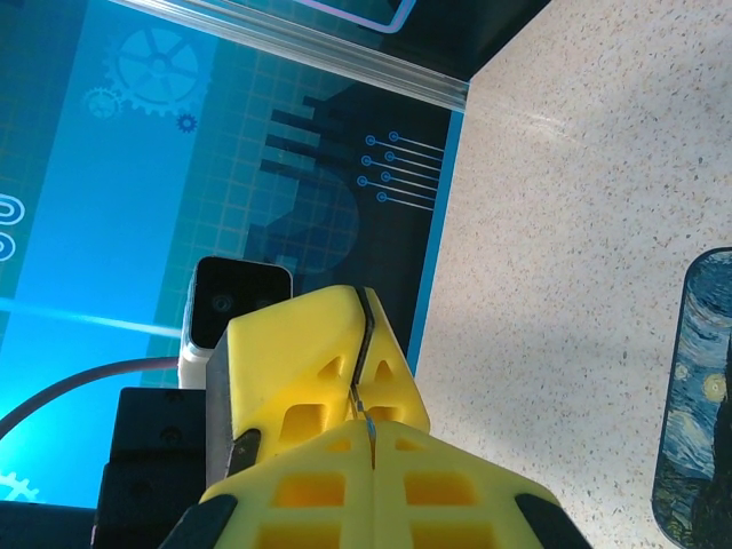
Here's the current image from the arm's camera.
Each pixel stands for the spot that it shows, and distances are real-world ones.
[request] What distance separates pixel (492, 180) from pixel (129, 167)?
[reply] 537mm
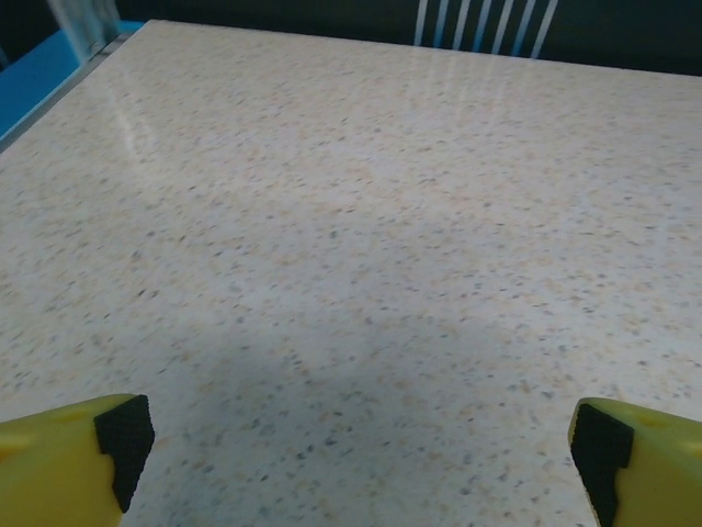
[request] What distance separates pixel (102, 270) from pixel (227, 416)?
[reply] 106mm
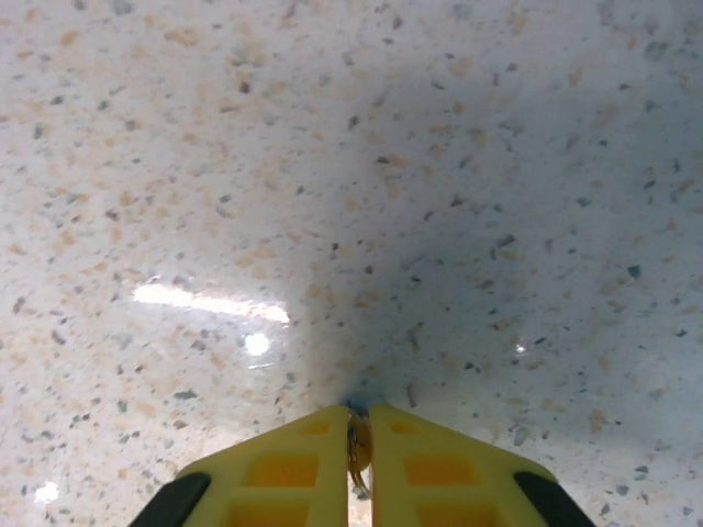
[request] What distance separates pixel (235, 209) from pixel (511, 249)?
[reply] 57mm
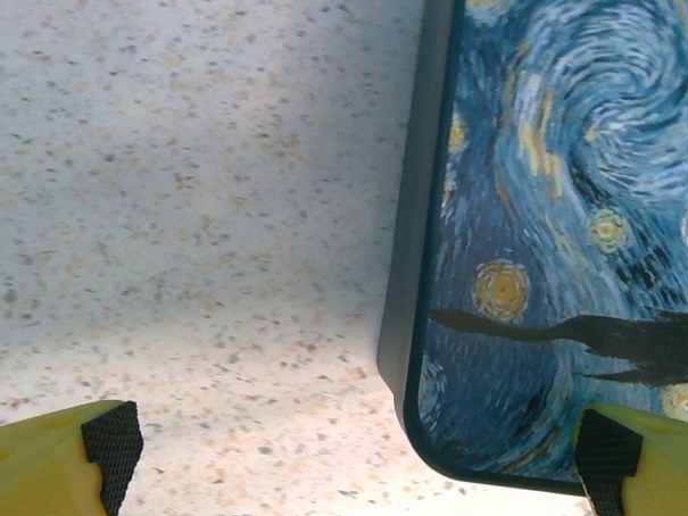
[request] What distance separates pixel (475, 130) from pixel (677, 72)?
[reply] 48mm
